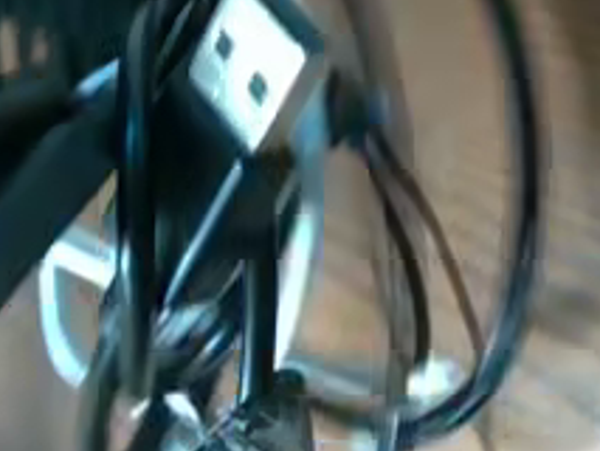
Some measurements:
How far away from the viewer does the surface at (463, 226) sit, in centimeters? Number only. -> 22.5
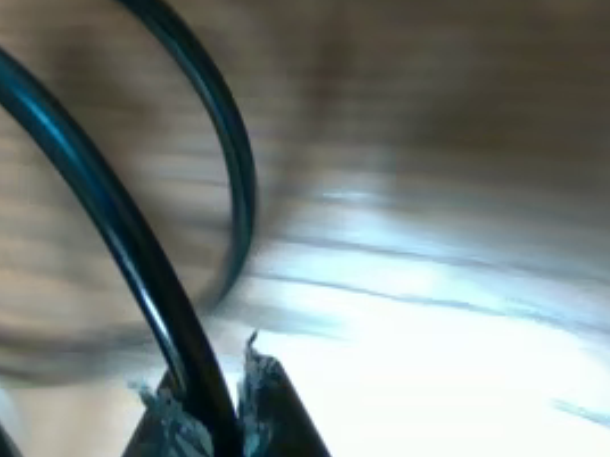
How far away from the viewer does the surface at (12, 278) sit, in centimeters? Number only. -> 16.4
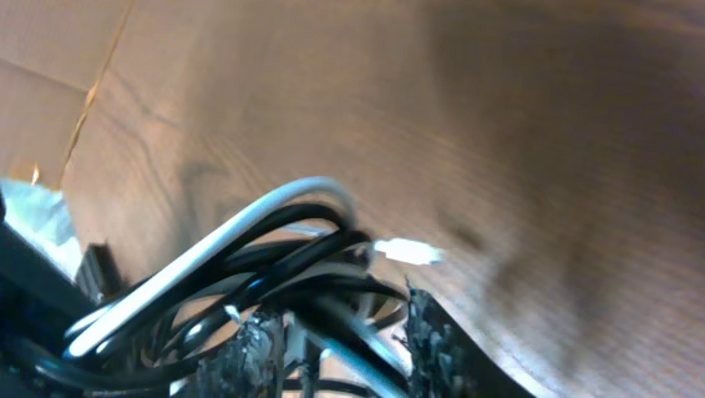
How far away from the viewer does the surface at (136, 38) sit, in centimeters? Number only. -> 66.1
